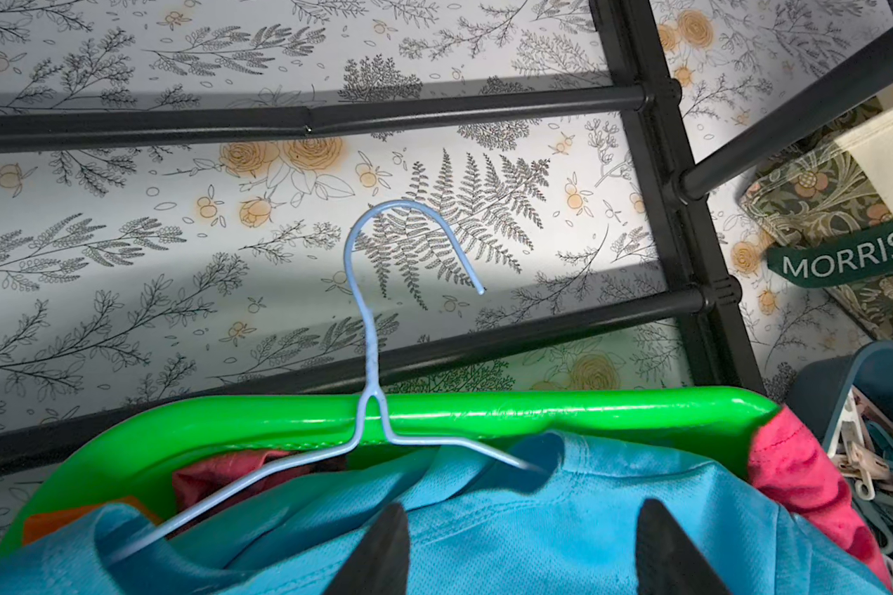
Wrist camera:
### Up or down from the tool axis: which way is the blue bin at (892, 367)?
You'd move down.

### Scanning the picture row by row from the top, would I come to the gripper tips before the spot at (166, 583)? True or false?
True.

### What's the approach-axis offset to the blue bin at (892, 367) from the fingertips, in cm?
22.4 cm in the pointing direction.

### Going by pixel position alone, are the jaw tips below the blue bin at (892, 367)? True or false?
True.

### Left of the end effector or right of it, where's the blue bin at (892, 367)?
Right, as far as I can tell.

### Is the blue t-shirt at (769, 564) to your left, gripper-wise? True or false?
false

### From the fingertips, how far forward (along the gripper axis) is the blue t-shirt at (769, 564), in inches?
2.8 in more.

